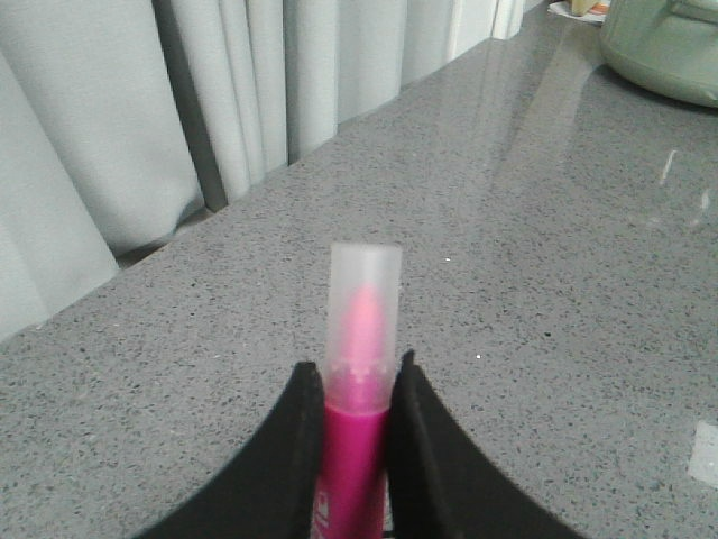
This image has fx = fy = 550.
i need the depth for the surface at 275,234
~16.4 inches.

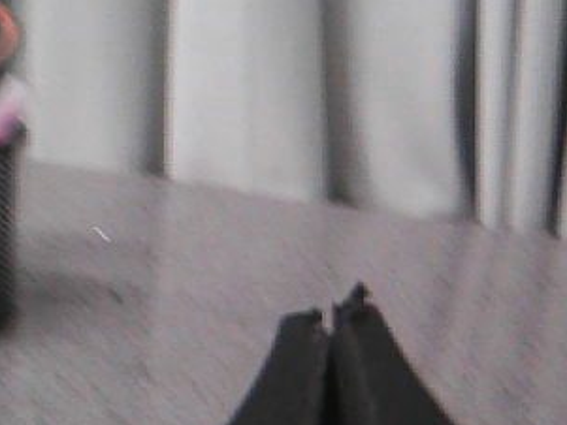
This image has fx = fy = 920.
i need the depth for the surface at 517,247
~24.5 inches.

